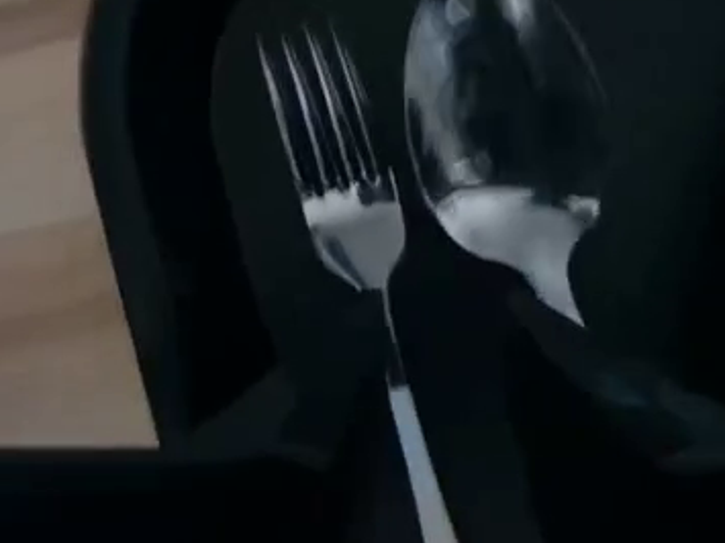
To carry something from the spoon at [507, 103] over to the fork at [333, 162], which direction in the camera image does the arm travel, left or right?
left
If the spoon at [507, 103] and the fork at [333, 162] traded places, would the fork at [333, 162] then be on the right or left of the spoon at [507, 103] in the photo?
right
